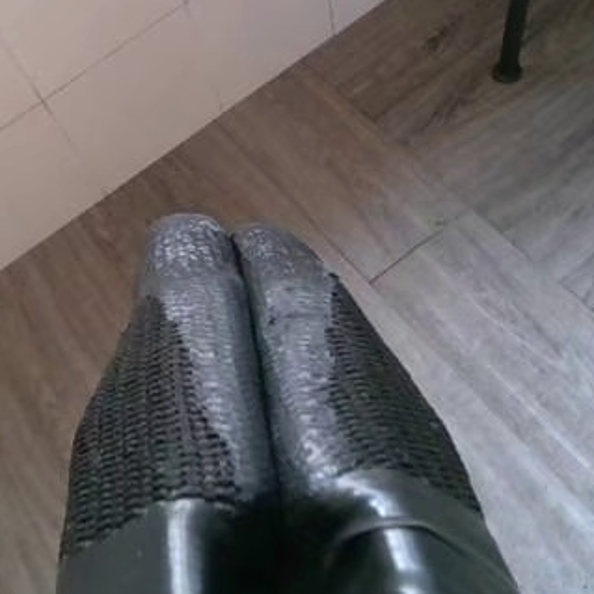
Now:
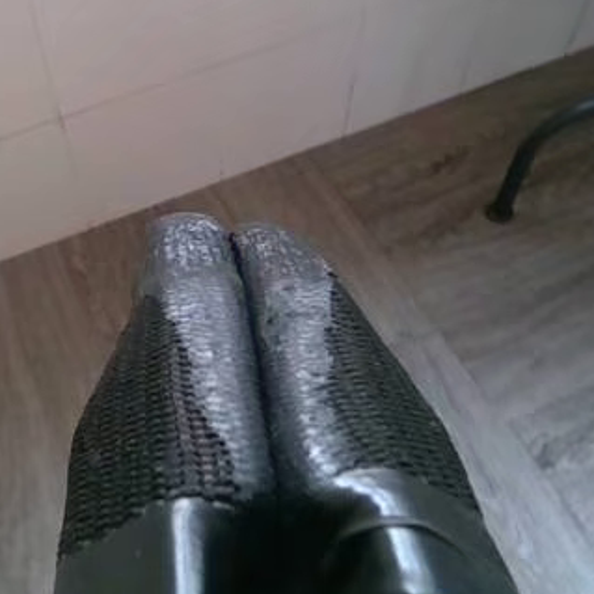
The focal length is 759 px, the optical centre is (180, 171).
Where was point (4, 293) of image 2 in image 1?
[40, 280]
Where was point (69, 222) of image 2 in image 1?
[84, 196]
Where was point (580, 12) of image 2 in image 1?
out of view
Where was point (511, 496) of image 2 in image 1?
[577, 351]
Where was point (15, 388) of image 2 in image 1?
[75, 368]
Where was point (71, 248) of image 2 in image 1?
[93, 220]
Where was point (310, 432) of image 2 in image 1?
on the gripper
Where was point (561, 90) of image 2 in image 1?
out of view
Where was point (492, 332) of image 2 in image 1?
[525, 195]
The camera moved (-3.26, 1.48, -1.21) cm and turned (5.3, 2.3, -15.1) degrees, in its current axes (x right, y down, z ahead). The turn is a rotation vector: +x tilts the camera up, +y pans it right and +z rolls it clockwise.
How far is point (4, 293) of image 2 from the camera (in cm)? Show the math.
Same point in image 1: (40, 280)
Lens distortion: small
Corrected for the turn = (40, 280) rotated by (-5.3, -2.3, 15.1) degrees = (-27, 308)
Disparity in x = -27 - 4 = -31 px
Pixels from centre = -27 - 180 = -207 px
Depth = (focal length * move right - pixels from centre * move ahead) / disparity = (759 * (-3.26) - (-207) * (-1.21)) / (-31) = (-2474.34 - 250.47) / (-31) = -2724.81 / (-31) = 87.9 cm
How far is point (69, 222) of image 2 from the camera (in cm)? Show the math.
Same point in image 1: (84, 196)
Lens distortion: small
Corrected for the turn = (84, 196) rotated by (-5.3, -2.3, 15.1) degrees = (40, 236)
Disparity in x = 40 - 69 = -29 px
Pixels from centre = 40 - 180 = -140 px
Depth = (focal length * move right - pixels from centre * move ahead) / disparity = (759 * (-3.26) - (-140) * (-1.21)) / (-29) = (-2474.34 - 169.4) / (-29) = -2643.74 / (-29) = 91.2 cm
